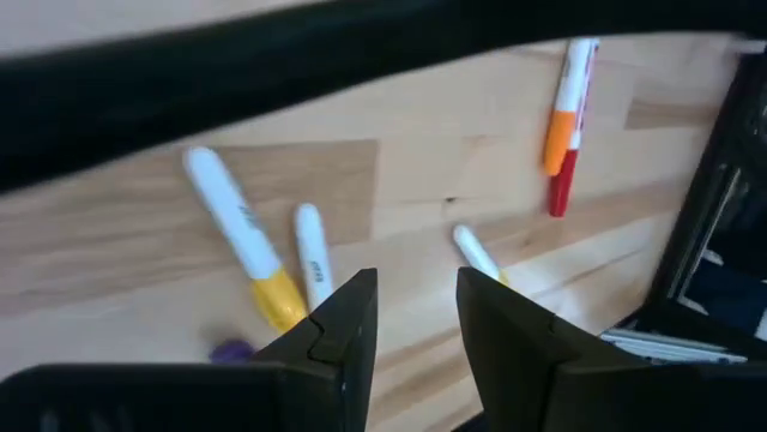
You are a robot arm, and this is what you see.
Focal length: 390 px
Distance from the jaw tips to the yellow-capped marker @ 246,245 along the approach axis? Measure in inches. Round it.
Approximately 1 inch
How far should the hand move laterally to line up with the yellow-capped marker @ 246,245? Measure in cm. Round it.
Left by 6 centimeters
